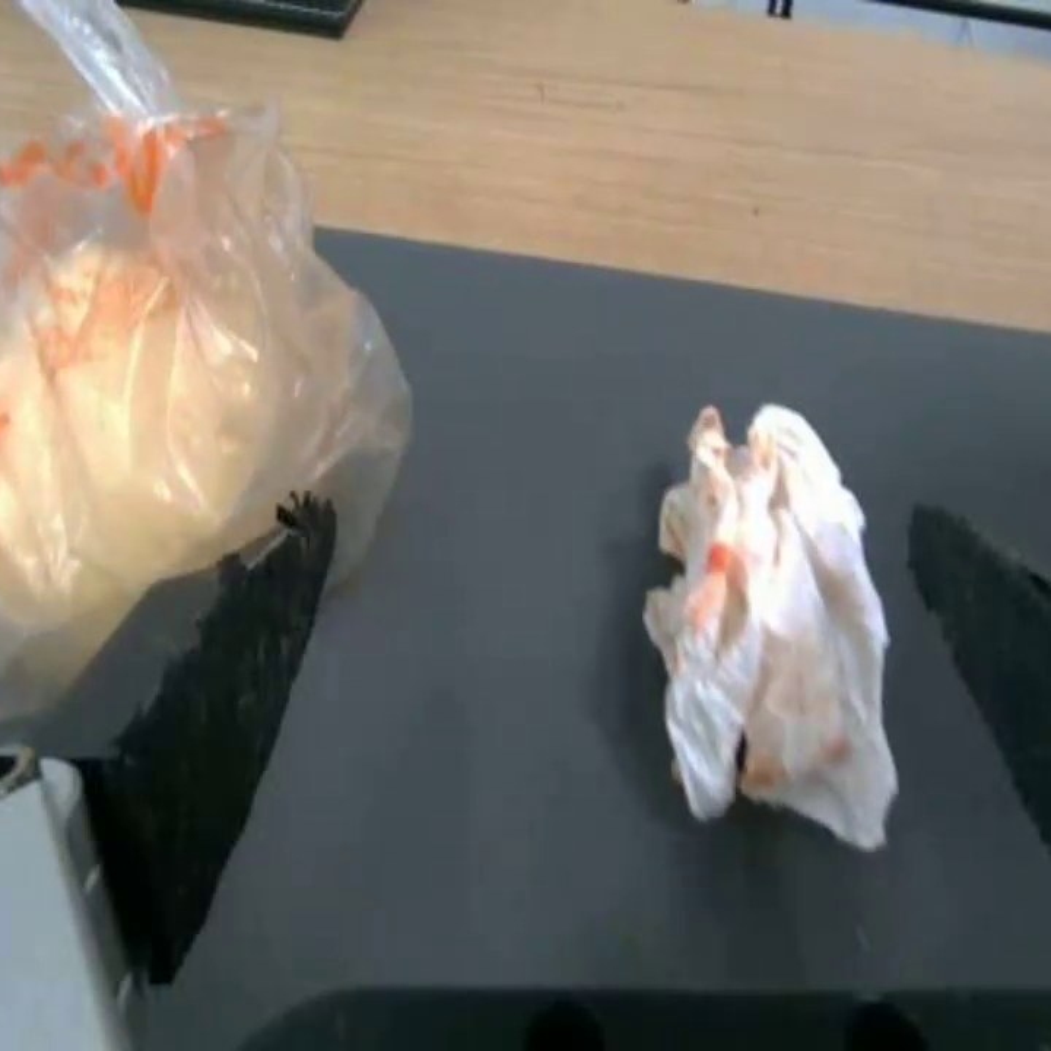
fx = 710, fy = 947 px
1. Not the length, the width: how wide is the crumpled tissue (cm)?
Something like 4.4 cm.
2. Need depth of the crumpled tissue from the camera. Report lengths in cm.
Close to 12.0 cm.
